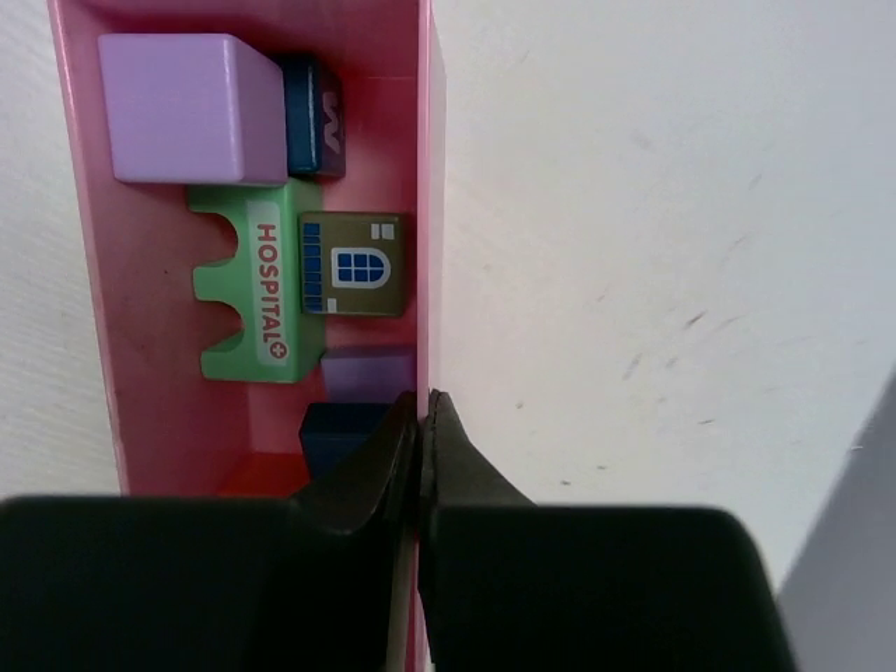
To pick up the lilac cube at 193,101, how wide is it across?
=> 3.8 cm or so.
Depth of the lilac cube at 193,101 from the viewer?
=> Roughly 11.1 cm.
